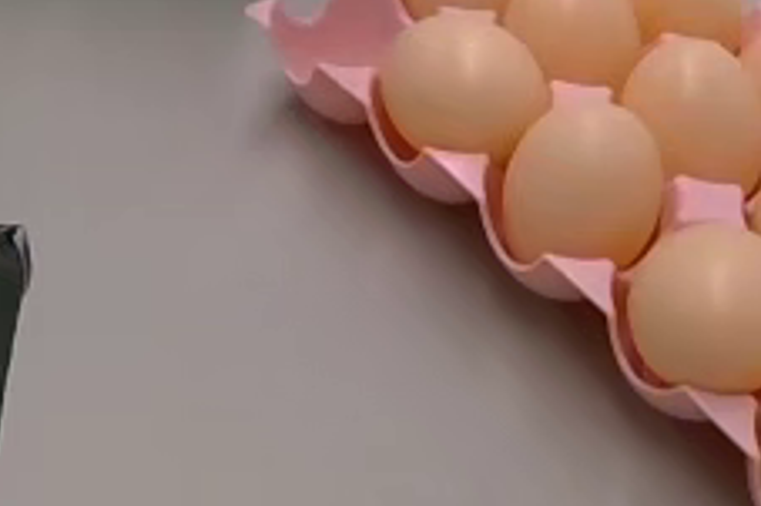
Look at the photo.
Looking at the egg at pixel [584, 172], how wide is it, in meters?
0.039 m
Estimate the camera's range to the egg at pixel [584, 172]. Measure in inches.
12.6 in
